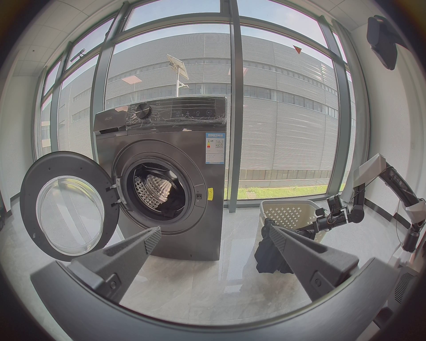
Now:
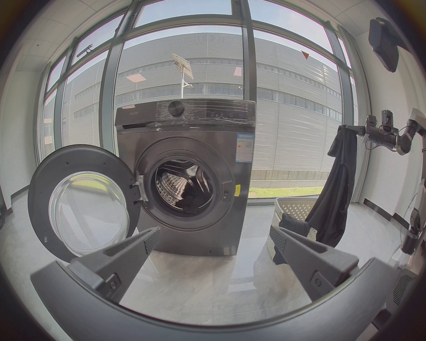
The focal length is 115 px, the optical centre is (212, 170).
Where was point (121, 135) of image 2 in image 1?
[99, 139]
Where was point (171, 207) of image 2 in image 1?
[149, 210]
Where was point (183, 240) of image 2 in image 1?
[163, 242]
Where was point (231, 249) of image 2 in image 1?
[213, 254]
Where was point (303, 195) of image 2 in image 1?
[300, 196]
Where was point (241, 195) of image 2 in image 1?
[215, 198]
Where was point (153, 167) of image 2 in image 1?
[127, 170]
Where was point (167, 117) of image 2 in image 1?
[135, 120]
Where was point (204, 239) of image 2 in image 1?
[183, 242]
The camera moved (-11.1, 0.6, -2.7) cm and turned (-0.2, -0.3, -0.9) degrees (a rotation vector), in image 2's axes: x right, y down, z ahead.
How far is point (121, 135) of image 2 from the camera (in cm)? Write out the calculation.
In image 1: (99, 139)
Lens distortion: too large to triangulate
Estimated depth ~ 40.9 cm
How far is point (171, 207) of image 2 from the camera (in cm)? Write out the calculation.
In image 1: (149, 210)
Lens distortion: too large to triangulate
Estimated depth ~ 57.4 cm
